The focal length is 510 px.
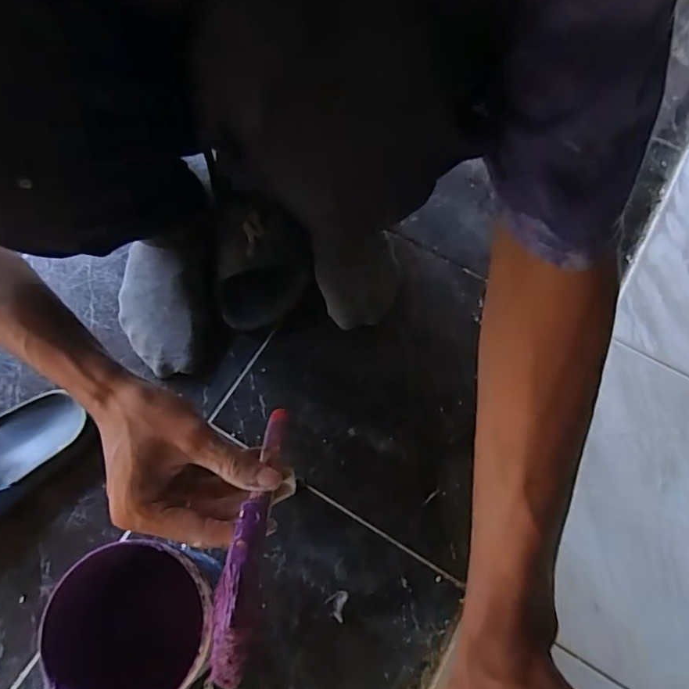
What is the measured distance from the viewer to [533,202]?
27.3cm

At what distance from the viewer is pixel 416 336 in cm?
55.7

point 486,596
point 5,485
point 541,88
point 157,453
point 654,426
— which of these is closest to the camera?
point 541,88

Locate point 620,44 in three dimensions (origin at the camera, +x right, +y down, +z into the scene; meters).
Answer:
(0.115, -0.125, 0.226)

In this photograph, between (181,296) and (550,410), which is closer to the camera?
(550,410)

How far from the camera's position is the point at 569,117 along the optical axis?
0.788 ft

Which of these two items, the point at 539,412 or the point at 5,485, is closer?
the point at 539,412

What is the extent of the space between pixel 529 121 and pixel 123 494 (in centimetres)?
28.9

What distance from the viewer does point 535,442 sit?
280 millimetres

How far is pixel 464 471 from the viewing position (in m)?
0.506

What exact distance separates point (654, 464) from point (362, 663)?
13.15 inches

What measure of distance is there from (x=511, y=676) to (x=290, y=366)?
365 mm

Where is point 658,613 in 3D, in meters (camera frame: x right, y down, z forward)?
(0.274, 0.236, 0.450)

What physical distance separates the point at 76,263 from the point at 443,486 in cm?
47.1

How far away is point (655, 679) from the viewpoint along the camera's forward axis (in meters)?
0.429

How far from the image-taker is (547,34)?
0.229 meters

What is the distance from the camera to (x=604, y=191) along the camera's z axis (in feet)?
0.871

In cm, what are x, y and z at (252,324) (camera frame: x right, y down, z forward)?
(-10.1, -2.1, 55.8)

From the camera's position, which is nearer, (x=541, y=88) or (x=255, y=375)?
(x=541, y=88)

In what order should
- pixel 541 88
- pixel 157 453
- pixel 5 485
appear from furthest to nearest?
pixel 5 485
pixel 157 453
pixel 541 88

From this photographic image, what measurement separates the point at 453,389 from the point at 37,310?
382mm

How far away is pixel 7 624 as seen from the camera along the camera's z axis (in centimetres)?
43.6

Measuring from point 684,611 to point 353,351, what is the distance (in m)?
0.380
